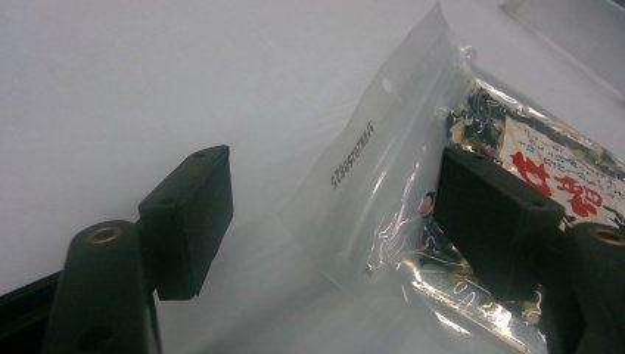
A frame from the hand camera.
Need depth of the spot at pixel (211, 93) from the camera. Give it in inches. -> The spot at pixel (211, 93) sits about 5.9in away.
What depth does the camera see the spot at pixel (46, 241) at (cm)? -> About 9.5cm.
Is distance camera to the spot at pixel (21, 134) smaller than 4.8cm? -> No.
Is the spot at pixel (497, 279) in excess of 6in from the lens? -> No.
